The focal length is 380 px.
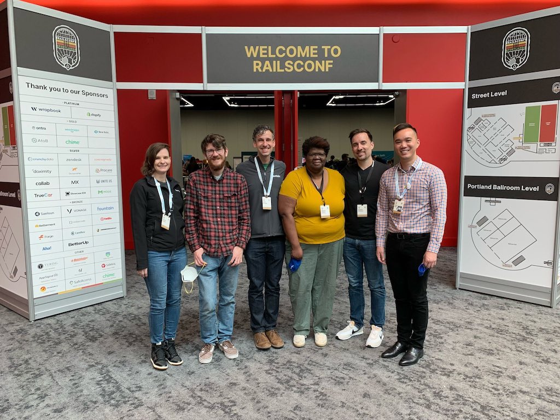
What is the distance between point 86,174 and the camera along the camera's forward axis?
3648 millimetres

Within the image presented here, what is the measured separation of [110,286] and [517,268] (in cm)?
407

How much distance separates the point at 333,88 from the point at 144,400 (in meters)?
3.13

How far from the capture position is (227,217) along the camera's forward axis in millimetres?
2537

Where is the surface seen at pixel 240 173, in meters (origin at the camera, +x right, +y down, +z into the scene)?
(-0.27, -0.26, 2.69)

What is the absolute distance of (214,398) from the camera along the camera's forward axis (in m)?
2.19

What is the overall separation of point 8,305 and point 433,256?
3.84 m

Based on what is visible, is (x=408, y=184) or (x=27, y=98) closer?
(x=408, y=184)

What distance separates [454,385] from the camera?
229 cm

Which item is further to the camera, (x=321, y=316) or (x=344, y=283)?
(x=344, y=283)

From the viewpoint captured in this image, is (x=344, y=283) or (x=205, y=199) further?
(x=344, y=283)

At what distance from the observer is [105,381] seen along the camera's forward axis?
7.81 ft

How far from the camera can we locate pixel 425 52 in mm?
4137

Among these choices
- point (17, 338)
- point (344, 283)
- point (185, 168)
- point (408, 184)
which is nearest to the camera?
point (408, 184)

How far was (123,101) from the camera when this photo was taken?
19.0 ft

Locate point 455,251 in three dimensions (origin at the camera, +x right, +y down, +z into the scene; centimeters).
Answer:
(269, 63, 585)

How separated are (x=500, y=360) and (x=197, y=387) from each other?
6.61 ft

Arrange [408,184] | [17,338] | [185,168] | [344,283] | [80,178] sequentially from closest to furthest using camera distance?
[408,184]
[17,338]
[80,178]
[344,283]
[185,168]

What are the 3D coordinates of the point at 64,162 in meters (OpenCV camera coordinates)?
(-1.96, -0.43, 3.48)

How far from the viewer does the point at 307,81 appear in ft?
12.6

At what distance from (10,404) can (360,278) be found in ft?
7.62

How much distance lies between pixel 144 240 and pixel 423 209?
69.0 inches

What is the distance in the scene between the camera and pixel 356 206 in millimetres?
2742
